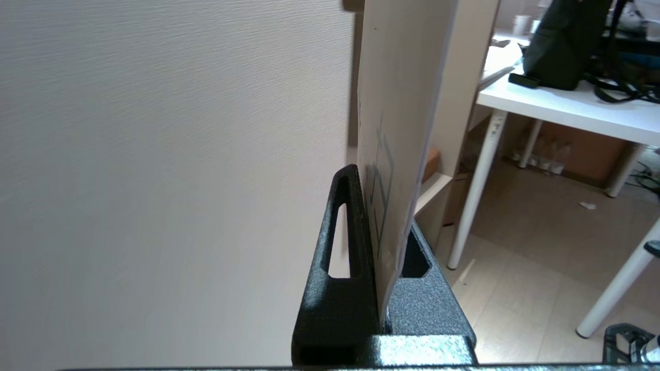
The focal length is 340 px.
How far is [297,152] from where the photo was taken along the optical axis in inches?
11.94

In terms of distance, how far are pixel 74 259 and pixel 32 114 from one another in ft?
0.26

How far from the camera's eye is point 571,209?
1597 millimetres

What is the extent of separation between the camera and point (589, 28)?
0.83 meters

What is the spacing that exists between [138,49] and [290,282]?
0.936ft

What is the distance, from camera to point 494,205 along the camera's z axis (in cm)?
159.9

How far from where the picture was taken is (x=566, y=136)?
1.68 metres

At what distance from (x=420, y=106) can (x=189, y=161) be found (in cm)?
19.1

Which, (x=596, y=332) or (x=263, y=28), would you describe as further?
(x=596, y=332)

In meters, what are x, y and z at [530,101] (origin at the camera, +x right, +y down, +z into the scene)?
(0.517, -0.229, 0.859)

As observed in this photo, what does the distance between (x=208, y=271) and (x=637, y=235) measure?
1.90 m

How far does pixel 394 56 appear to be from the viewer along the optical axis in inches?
3.21

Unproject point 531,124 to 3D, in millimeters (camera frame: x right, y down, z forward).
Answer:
(1045, -339, 1728)

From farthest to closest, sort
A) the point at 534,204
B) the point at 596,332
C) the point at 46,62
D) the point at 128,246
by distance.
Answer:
the point at 534,204
the point at 596,332
the point at 128,246
the point at 46,62

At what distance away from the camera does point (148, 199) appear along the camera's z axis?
205 millimetres

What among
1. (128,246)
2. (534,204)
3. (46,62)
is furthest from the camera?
(534,204)

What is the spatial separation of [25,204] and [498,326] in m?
1.28

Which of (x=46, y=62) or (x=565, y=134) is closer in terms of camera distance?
(x=46, y=62)

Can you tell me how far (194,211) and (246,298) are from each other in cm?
12.6

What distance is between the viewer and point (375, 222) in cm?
9.7

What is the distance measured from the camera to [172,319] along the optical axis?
0.838 feet

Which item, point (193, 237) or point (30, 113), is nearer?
point (30, 113)

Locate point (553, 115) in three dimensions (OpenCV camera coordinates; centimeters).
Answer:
(54.5, -18.3, 81.5)
